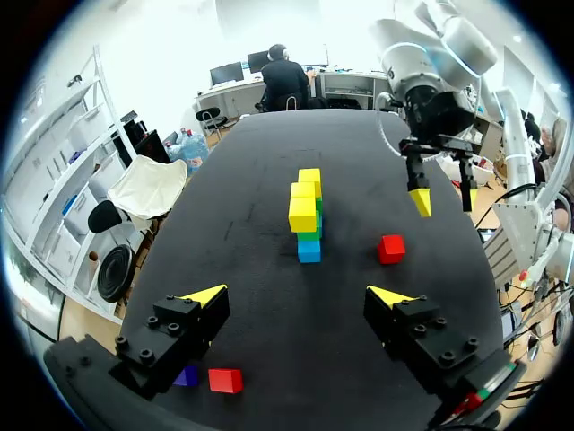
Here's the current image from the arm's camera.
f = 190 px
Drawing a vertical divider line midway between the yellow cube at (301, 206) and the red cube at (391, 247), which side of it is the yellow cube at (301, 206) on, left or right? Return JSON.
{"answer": "left"}
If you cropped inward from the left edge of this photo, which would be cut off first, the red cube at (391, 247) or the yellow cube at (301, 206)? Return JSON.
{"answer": "the yellow cube"}
